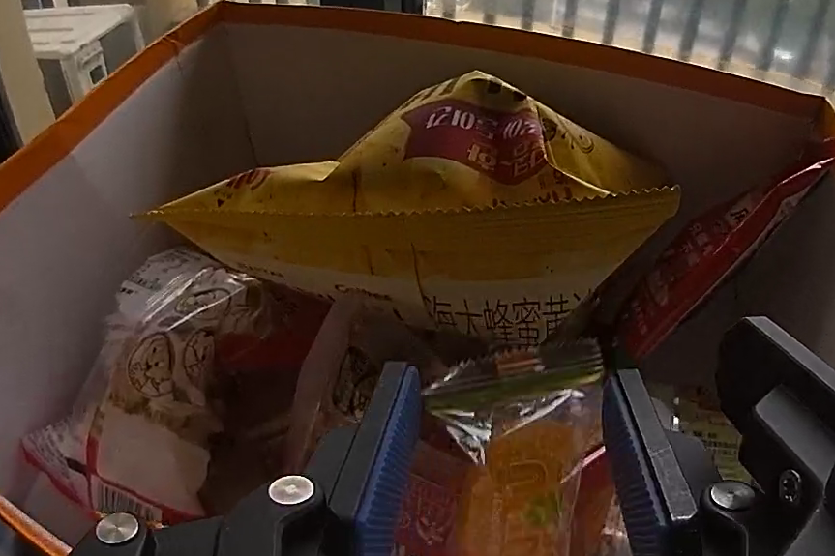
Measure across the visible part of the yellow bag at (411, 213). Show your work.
Physical span: about 7.0 cm
Opposite edges: (382, 308), (454, 79)
Apparent span = sqrt((454 - 382)^2 + (308 - 79)^2) = 240 px
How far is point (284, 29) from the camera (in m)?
0.257
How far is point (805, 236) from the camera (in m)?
0.222
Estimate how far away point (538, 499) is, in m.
0.143
